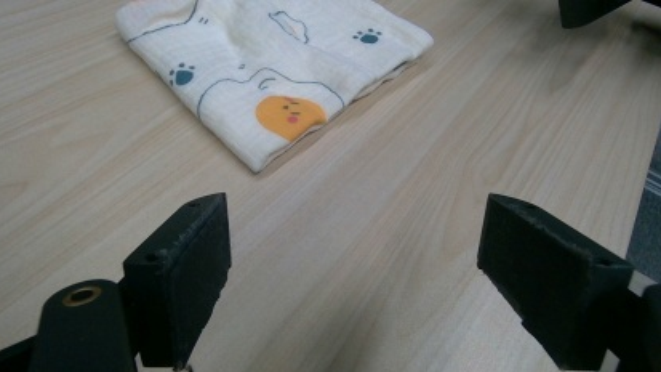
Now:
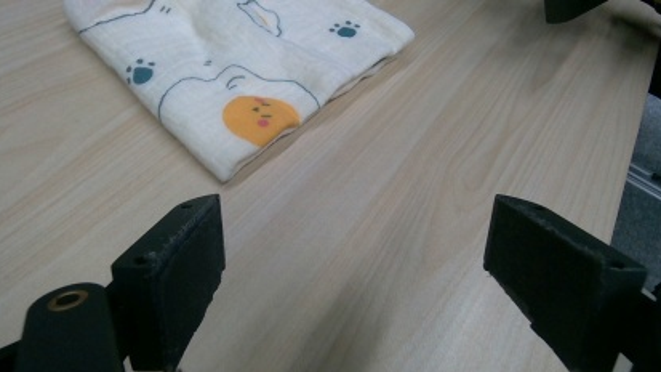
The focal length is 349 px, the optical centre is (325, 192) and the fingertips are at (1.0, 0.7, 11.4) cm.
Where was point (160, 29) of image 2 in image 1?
[199, 37]
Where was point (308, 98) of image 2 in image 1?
[333, 98]
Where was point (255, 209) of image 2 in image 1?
[284, 197]
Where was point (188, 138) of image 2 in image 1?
[224, 133]
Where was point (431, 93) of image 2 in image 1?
[450, 95]
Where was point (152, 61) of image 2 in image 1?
[193, 65]
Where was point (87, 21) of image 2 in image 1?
[135, 32]
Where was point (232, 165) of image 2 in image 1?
[265, 157]
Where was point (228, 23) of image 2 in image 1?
[260, 31]
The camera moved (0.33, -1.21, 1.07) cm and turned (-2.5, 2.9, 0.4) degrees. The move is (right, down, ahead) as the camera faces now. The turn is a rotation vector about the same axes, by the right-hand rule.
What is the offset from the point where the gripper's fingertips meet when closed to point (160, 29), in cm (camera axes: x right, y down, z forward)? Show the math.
Match in image 1: (199, 37)
Lens distortion: small
Without the rotation = (199, 37) rotated by (2.5, -2.9, -0.4) degrees = (175, 16)
Disparity in x = 175 - 160 = 15 px
Pixels from centre = 175 - 325 = -150 px
Depth = (focal length * move right - pixels from centre * move ahead) / disparity = (349 * 0.33 - (-150) * 1.07) / 15 = (115.17 - (-160.5)) / 15 = 275.67 / 15 = 18.4 cm
Right of the camera = (x - centre x) * depth / focal length = (160 - 325) * 18.4 / 349 = -8.7 cm
Down from the camera = (y - centre y) * depth / focal length = (29 - 192) * 18.4 / 349 = -8.6 cm
Offset = (right, down, depth) - fingertips = (-8.7, -8.6, 18.4) - (1.0, 0.7, 11.4) = (-9.7, -9.3, 7.0) cm
Between the fingers? no
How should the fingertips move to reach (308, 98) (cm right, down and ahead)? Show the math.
Match in image 1: (333, 98)
Lens distortion: small
Without the rotation = (333, 98) rotated by (2.5, -2.9, -0.4) degrees = (315, 81)
Disparity in y = 81 - 98 = -17 px
Pixels from centre = 81 - 192 = -111 px
Depth = (focal length * move down - pixels from centre * move ahead) / disparity = (349 * (-1.21) - (-111) * 1.07) / (-17) = (-422.29 - (-118.77)) / (-17) = -303.52 / (-17) = 17.9 cm
Right of the camera = (x - centre x) * depth / focal length = (308 - 325) * 17.9 / 349 = -0.9 cm
Down from the camera = (y - centre y) * depth / focal length = (98 - 192) * 17.9 / 349 = -4.8 cm
Offset = (right, down, depth) - fingertips = (-0.9, -4.8, 17.9) - (1.0, 0.7, 11.4) = (-1.9, -5.5, 6.5) cm
Between the fingers? no
